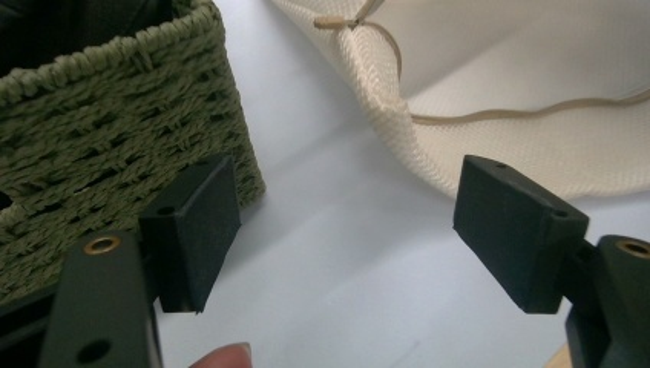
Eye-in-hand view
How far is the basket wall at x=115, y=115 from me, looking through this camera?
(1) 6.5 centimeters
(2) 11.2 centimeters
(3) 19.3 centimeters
(2) 11.2 centimeters
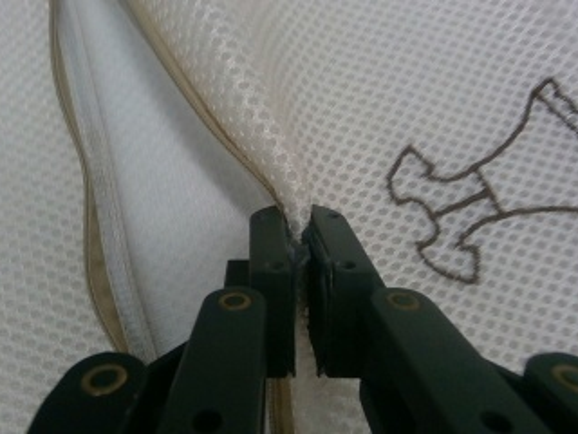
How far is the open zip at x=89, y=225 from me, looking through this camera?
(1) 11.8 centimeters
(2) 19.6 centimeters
(1) 11.8 centimeters
